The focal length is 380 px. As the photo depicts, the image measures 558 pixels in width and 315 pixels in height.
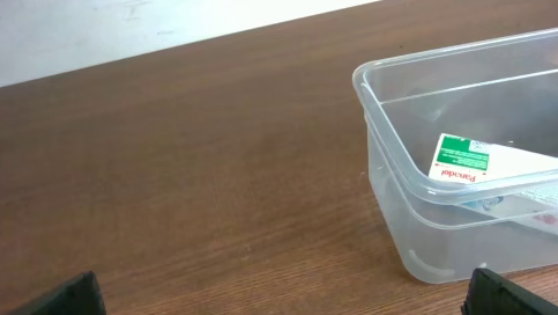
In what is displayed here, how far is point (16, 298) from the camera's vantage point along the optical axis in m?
0.282

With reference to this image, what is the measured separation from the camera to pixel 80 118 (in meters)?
0.467

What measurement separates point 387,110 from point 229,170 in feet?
0.506

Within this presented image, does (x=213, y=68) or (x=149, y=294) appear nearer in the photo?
(x=149, y=294)

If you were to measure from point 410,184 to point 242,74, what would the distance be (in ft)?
1.152

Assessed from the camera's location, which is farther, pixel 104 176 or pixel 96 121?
pixel 96 121

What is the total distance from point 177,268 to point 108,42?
1.373 feet

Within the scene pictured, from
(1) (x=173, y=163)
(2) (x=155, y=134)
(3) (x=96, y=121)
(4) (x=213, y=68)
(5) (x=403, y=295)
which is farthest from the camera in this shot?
(4) (x=213, y=68)

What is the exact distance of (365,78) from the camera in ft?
0.834

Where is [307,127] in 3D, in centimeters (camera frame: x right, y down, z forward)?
(3.0, -3.0, 38.5)

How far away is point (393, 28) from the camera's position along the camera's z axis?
1.735 feet

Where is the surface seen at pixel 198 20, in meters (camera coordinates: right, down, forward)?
(-0.122, -0.207, 0.570)

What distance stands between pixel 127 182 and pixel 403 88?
0.265m

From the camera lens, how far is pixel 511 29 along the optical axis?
47.6cm

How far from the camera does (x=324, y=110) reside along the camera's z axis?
1.325 feet

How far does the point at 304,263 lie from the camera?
0.267m

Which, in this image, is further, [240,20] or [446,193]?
[240,20]

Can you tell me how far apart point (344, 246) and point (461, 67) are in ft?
0.508

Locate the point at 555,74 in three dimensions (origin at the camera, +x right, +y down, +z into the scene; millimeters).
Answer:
(209, -63, 277)

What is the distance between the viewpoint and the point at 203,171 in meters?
0.357

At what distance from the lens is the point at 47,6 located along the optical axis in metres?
0.517

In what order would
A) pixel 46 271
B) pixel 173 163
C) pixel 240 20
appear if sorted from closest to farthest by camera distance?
pixel 46 271 → pixel 173 163 → pixel 240 20

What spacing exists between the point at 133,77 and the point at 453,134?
42.5 cm
